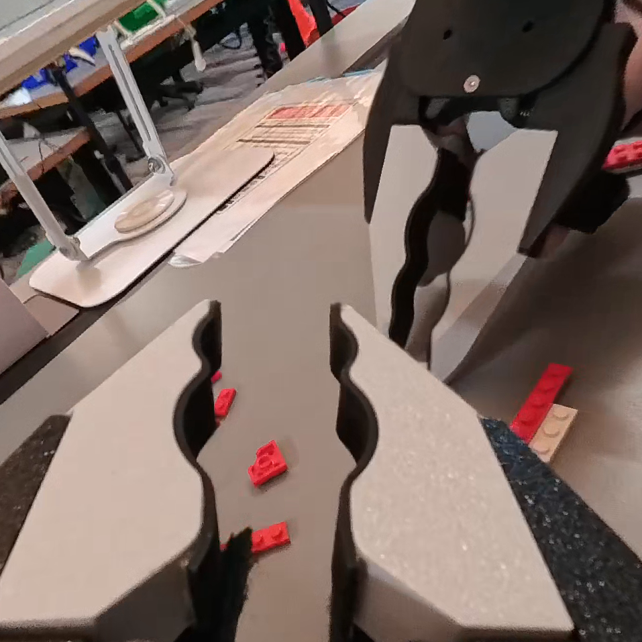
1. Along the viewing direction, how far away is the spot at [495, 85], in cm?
Around 20.2 cm.
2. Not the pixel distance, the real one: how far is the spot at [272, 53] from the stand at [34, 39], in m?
Estimated: 2.210 m.
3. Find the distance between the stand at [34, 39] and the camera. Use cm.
The depth is 37.1 cm.
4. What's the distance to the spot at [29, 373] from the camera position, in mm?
The camera is 368 mm from the spot at [29, 373].
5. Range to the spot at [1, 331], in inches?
The depth is 14.8 in.
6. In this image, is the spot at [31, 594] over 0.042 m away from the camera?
Yep
